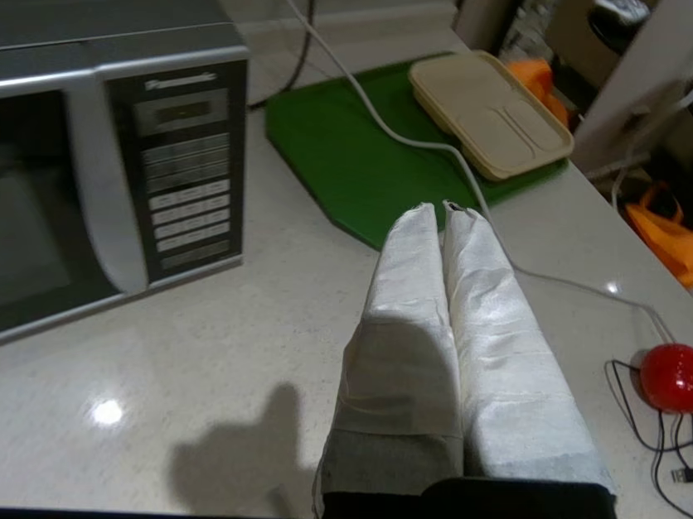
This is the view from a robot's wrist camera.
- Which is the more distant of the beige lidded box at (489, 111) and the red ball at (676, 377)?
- the beige lidded box
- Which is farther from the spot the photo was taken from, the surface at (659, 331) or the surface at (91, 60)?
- the surface at (659, 331)
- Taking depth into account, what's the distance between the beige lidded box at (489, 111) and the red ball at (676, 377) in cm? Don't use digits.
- forty-four centimetres
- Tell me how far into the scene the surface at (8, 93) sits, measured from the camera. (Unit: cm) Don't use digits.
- thirty-one centimetres
